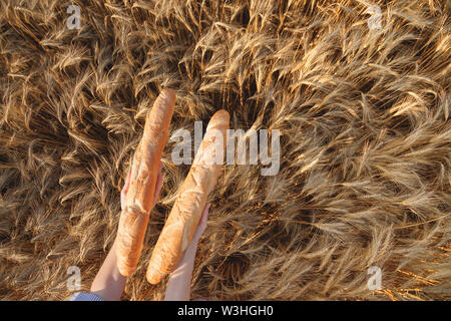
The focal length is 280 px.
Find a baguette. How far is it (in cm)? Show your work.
Pixel: (142, 184)
Endpoints: (122, 274), (166, 89)
Size in pixels = sqrt((166 - 122)^2 + (274 - 89)^2) = 190 px
Real size ≈ 48.0 cm
Distance from the camera = focal length * real size / size in pixels = 280 * 48.0 / 190 = 70.7 cm
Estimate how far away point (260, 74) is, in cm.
72.5
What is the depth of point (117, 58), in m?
0.81
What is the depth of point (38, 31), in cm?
82.6
